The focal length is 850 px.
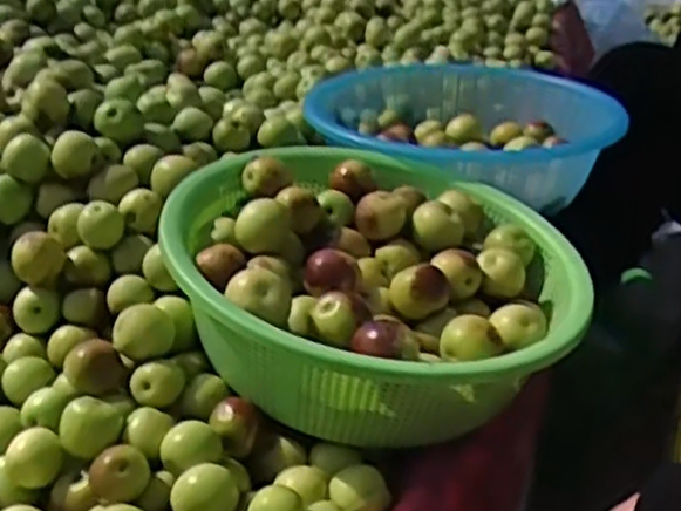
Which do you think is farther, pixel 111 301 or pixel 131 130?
pixel 131 130

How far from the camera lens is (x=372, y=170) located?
0.694m

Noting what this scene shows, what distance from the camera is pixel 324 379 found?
18.24 inches

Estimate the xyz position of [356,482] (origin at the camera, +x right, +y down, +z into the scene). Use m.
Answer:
(0.009, 0.126, 0.476)

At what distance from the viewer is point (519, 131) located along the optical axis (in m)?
0.879

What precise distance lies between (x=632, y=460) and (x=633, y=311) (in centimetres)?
18.0

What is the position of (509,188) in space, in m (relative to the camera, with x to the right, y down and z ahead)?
(0.160, -0.064, 0.811)

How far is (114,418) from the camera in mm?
494

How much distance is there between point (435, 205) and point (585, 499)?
59.9 cm

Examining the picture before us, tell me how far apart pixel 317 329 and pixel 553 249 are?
0.677 feet

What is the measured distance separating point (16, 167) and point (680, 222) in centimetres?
84.1

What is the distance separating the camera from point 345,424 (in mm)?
493

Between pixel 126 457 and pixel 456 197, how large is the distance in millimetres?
320

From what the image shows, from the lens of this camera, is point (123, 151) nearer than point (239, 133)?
Yes

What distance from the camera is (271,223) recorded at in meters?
0.567

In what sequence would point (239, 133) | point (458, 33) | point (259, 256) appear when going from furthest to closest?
point (458, 33) → point (239, 133) → point (259, 256)

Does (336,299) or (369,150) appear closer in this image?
(336,299)

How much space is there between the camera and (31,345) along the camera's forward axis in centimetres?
58.0

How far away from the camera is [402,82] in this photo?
1.030 meters

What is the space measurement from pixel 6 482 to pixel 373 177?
35.5 cm

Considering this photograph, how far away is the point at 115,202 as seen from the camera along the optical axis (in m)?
0.632

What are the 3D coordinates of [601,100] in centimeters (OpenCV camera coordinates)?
(27.3, -16.2, 89.3)

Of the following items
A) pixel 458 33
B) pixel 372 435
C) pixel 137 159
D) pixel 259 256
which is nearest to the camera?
pixel 372 435
